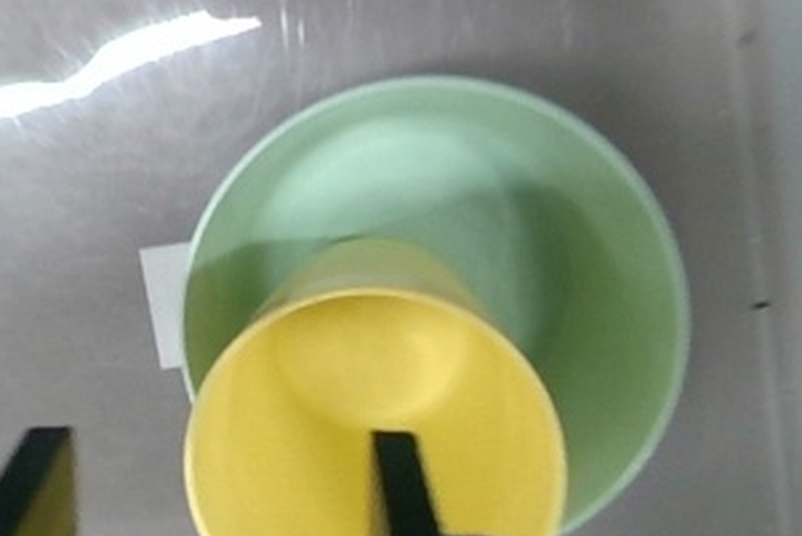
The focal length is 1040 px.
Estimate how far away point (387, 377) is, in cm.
28.5
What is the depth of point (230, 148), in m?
0.29
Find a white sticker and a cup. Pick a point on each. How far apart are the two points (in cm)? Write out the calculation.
White sticker: pixel (163, 260), depth ≈ 29.1 cm
Cup: pixel (371, 340), depth ≈ 28.4 cm
Gap in the image plane ≈ 6.2 cm
Depth gap = 29.1 - 28.4 = 0.7 cm
Distance = √(gap in the image plane² + depth gap²) = √(6.2² + 0.7²) = 6.2 cm
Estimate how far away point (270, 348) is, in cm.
28.3
